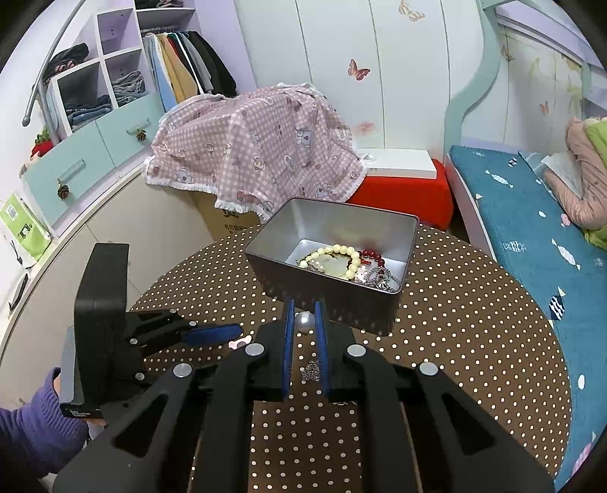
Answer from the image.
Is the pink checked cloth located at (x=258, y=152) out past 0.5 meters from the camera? yes
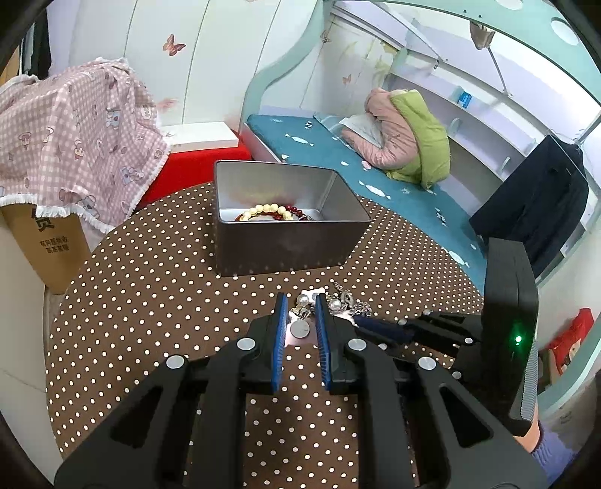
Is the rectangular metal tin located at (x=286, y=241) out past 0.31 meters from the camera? no
